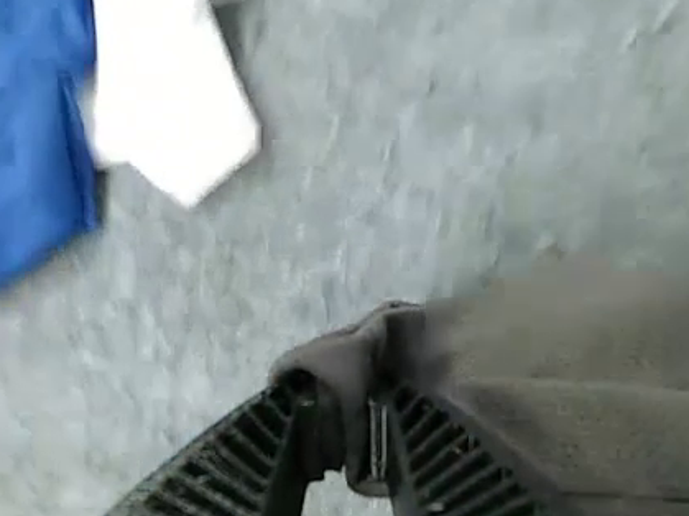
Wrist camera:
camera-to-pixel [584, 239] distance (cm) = 20.1
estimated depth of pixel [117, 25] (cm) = 21.6
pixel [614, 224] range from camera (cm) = 20.0
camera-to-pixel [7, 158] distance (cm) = 19.8
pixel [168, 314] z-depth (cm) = 21.4
